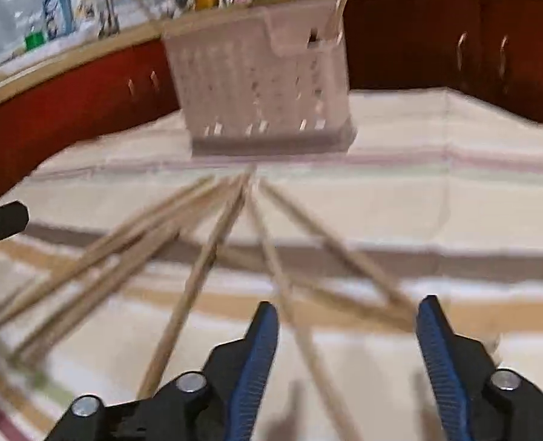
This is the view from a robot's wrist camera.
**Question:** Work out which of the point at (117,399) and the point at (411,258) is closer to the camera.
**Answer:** the point at (117,399)

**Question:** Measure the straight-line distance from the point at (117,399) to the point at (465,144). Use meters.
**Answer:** roughly 0.34 metres

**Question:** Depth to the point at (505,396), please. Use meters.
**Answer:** roughly 0.06 metres

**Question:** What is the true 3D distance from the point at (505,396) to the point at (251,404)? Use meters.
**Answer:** roughly 0.06 metres

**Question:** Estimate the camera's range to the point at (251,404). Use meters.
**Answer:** roughly 0.09 metres

